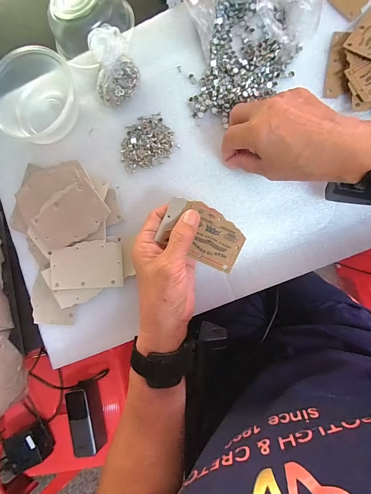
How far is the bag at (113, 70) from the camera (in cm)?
33.6
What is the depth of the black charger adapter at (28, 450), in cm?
61.2
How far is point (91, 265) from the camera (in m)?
0.332
